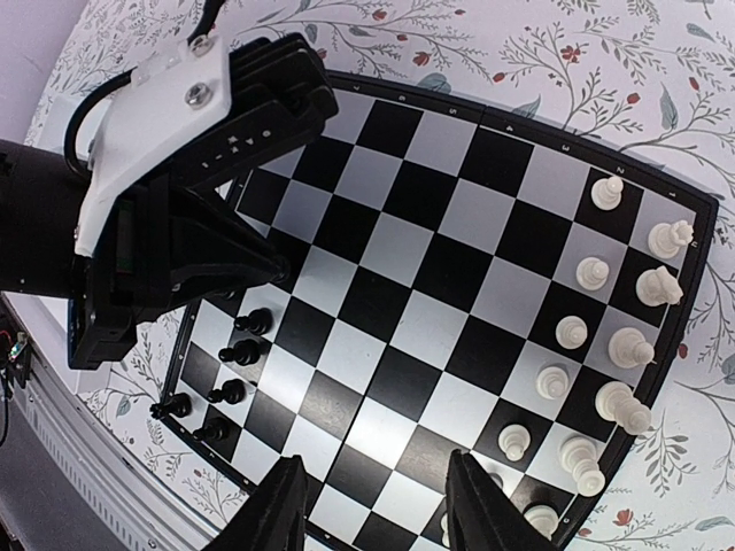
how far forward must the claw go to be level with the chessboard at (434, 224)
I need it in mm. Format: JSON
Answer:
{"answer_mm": 129}
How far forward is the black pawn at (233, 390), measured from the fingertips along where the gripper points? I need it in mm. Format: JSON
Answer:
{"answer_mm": 113}
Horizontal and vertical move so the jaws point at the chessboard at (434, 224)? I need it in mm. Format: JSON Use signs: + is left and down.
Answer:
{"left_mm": -33, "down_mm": -25}
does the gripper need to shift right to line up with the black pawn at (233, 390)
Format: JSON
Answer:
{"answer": false}
